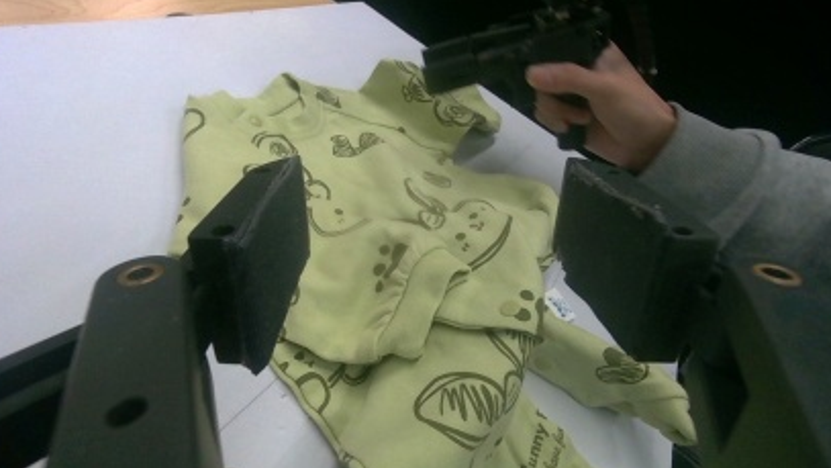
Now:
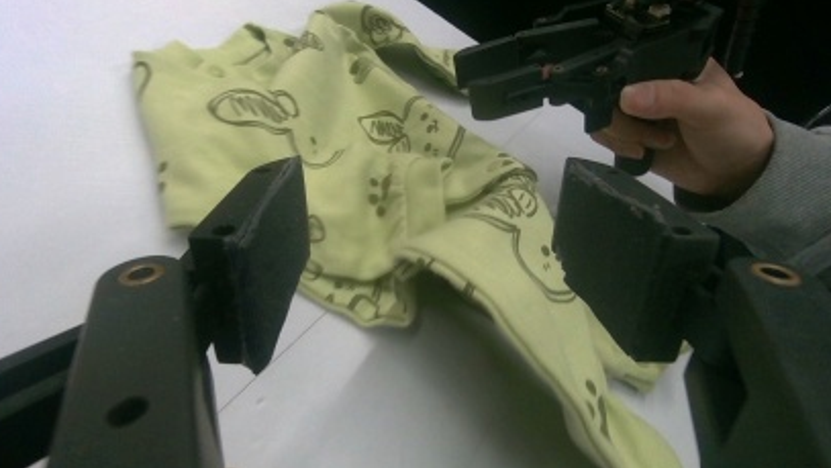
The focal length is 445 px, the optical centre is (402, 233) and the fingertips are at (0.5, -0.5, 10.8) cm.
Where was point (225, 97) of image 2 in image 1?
[260, 145]
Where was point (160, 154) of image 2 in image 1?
[187, 190]
